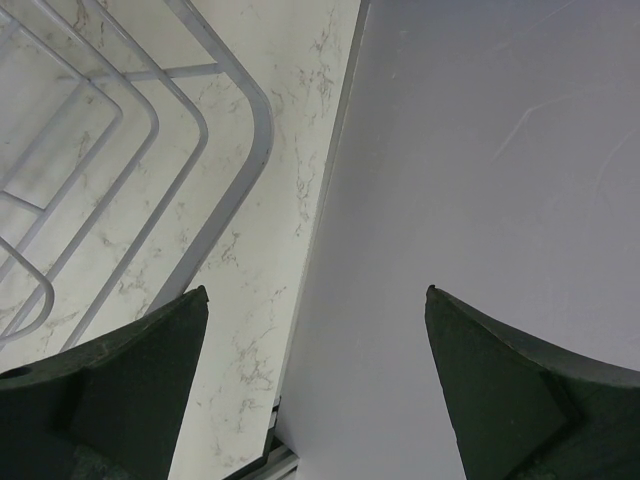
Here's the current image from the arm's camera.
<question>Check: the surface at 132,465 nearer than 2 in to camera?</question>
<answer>no</answer>
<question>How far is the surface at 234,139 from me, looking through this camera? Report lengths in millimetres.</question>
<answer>About 274 mm from the camera.</answer>
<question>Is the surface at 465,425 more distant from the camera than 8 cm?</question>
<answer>yes</answer>
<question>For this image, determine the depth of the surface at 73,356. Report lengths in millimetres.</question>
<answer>84 mm.</answer>
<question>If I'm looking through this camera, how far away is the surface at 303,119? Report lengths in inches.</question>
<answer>Its depth is about 12.6 in.</answer>
